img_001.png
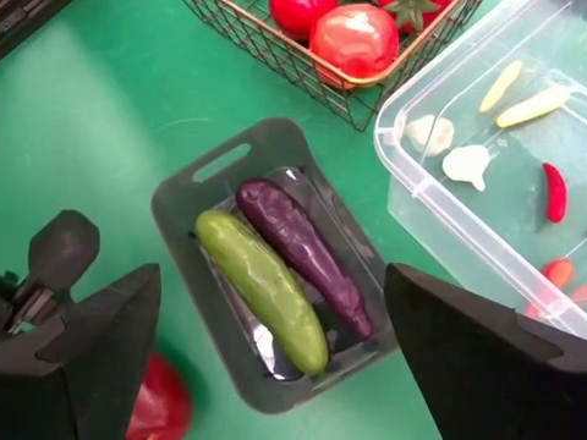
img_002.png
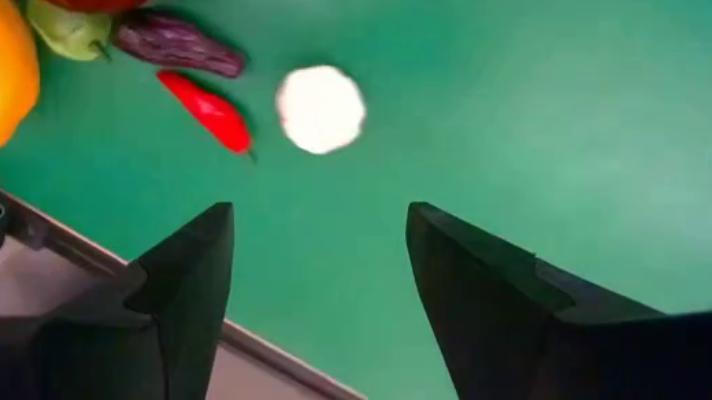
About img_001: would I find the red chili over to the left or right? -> Right.
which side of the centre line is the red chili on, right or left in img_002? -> Left.
